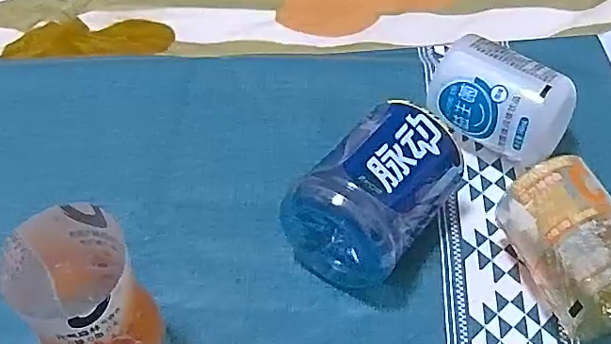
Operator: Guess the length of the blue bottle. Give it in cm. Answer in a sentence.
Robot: I'd put the blue bottle at 10.3 cm.
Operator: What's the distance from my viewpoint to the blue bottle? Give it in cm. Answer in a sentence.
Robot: Its depth is about 32.9 cm.
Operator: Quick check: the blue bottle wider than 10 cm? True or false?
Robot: False
